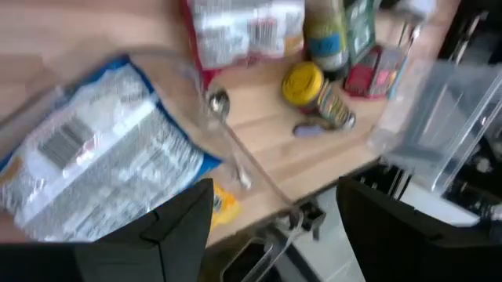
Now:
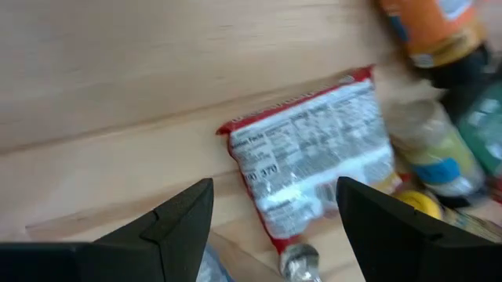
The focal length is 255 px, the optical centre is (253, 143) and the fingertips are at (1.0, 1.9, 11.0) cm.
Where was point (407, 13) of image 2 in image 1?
out of view
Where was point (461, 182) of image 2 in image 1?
[339, 57]
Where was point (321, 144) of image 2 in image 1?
out of view
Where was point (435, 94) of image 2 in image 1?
out of view
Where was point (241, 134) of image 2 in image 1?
out of view
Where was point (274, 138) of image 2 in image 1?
out of view
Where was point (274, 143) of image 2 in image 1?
out of view
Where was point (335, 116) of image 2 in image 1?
out of view
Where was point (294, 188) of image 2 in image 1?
[230, 16]
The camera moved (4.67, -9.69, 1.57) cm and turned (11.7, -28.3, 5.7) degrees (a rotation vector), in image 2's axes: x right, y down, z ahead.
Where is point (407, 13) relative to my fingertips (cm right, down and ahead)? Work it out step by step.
Same point in image 1: out of view, so can't triangulate
Depth by eye ≈ 18.2 cm
Right of the camera ≈ 11.2 cm
Down from the camera ≈ -9.4 cm
From the fingertips = (right, down, depth) - fingertips = (11.2, -9.4, 18.2) - (1.0, 1.9, 11.0) = (10.2, -11.3, 7.2) cm
Would closing now pinch that exact spot? no
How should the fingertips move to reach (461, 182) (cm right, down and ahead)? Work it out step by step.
Same point in image 1: (339, 57)
Lens distortion: small
With the camera's turn undone = (339, 57) rotated by (-11.7, 28.3, -5.7) degrees = (502, 75)
Shift in y = 75 - 182 = -107 px
Pixels from centre = 75 - 143 = -68 px
Depth = (focal length · move down - pixels from centre · move ahead) / shift = (255 · (-9.69) - (-68) · 1.57) / (-107) = (-2470.95 - (-106.76)) / (-107) = -2364.19 / (-107) = 22.1 cm
Right of the camera ≈ 18.3 cm
Down from the camera ≈ 3.5 cm
From the fingertips = (right, down, depth) - fingertips = (18.3, 3.5, 22.1) - (1.0, 1.9, 11.0) = (17.3, 1.6, 11.1) cm
Would closing now pinch that exact spot? no
